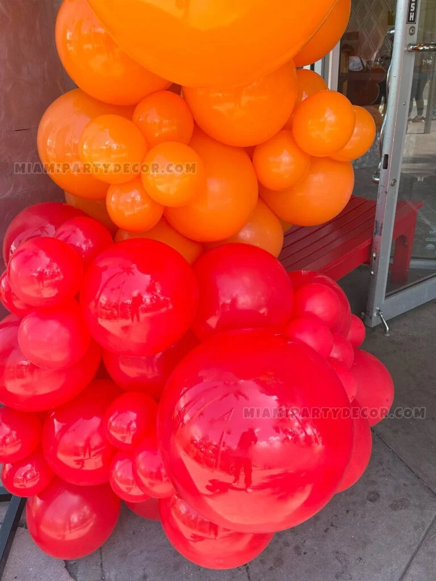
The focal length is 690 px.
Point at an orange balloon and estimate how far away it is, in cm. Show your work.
Location: (246, 108)
Edge pixels: (196, 121), (296, 95)
Span in pixels = √((296 − 196)² + (121 − 95)²) = 103 px
Actual span ≈ 21.8 cm
Distance = focal length × actual span / span in pixels = 690 × 21.8 / 103 = 146.0 cm
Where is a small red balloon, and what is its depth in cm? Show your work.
Location: (208, 537)
Edge pixels: (160, 517), (255, 557)
Span in pixels = √((255 − 160)² + (557 − 517)²) = 103 px
Actual span ≈ 23.2 cm
Distance = focal length × actual span / span in pixels = 690 × 23.2 / 103 = 155.4 cm
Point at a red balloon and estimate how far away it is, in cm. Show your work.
Location: (253, 430)
Edge pixels: (223, 333), (285, 528)
Span in pixels = √((285 − 223)² + (528 − 333)²) = 205 px
Actual span ≈ 38.1 cm
Distance = focal length × actual span / span in pixels = 690 × 38.1 / 205 = 128.2 cm
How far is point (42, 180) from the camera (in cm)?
191.1
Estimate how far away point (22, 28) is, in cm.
172.4
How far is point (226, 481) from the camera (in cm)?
126.0
